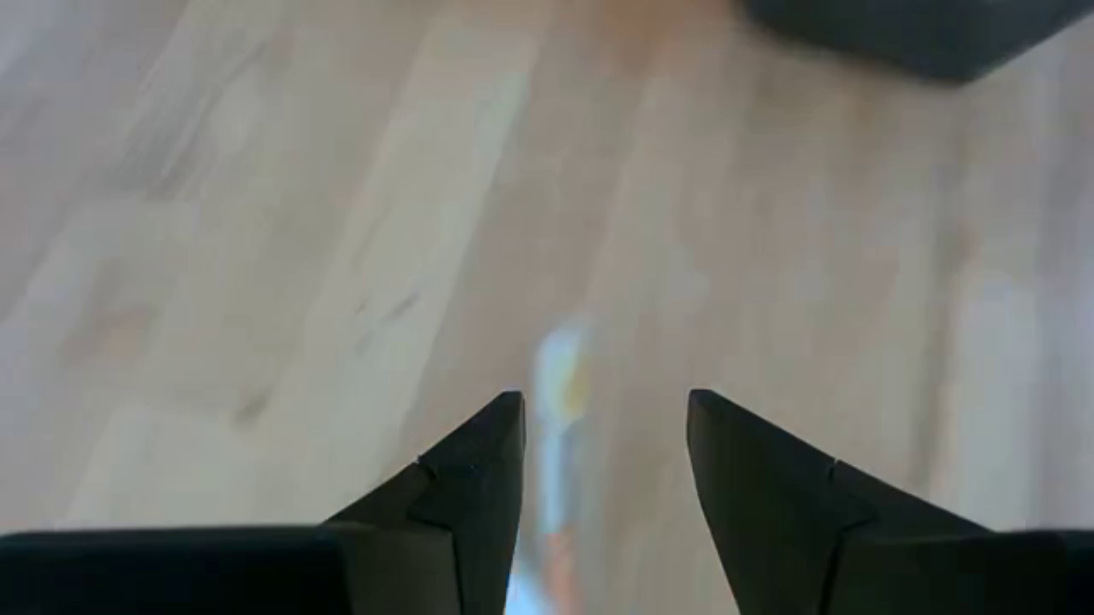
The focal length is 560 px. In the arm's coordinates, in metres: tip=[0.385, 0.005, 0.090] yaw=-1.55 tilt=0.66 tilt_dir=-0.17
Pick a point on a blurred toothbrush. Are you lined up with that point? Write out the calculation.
Blurred toothbrush: at (559, 371)
Spot straight below the gripper: (544, 441)
Error right in the picture ≈ 0.006 m
Error up in the picture ≈ 0.025 m
Picture right, in the arm's axes = (cos(yaw), sin(yaw)) = (cos(-1.55), sin(-1.55)) = (0.021, -1.000)
Picture up, in the arm's axes = (-sin(yaw), cos(yaw)) = (1.000, 0.021)
Move = error right × picture right + error up × picture up = 0.006 × (0.021, -1.000) + 0.025 × (1.000, 0.021) = (0.025, -0.005) m
Goal = tip + move = (0.385, 0.005) + (0.025, -0.005) = (0.410, 0.000) m
Distance to move = √(0.025² + (-0.005)²) = 0.025 m
Lined up (within 0.02 m)? 0.025 ≥ 0.02, so no
